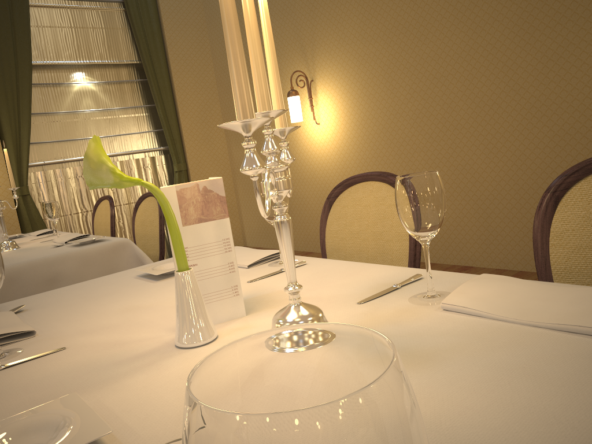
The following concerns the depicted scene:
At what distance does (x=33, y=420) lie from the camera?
641mm

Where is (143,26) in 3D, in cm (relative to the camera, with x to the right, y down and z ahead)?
(-167, -214, 562)

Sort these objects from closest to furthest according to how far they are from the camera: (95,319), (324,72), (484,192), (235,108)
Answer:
(235,108) < (95,319) < (484,192) < (324,72)

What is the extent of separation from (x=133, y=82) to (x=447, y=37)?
3.61m

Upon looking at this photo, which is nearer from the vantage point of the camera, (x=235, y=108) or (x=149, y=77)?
(x=235, y=108)

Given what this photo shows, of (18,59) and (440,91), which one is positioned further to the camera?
(18,59)

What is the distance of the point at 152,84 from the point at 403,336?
17.9 ft

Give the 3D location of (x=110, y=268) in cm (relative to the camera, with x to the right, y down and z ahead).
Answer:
(-95, 24, 261)

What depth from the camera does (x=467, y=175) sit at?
3.76 m

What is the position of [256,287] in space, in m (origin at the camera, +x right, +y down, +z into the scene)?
(-0.09, 0.15, 1.21)

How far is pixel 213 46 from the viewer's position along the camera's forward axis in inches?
238

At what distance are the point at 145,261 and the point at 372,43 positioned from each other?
2.67 meters

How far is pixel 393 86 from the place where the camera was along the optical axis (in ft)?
13.5

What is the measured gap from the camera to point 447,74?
3.72 metres

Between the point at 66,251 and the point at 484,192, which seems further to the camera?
the point at 484,192

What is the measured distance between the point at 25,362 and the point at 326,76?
4.16 meters

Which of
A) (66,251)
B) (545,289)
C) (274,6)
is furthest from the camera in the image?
(274,6)

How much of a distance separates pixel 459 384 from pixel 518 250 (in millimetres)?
3262

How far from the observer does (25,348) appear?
101 centimetres

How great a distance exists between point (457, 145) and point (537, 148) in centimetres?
60

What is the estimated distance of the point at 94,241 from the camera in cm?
267

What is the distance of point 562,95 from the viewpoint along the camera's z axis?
3.14 m

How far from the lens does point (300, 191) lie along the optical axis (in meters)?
5.33
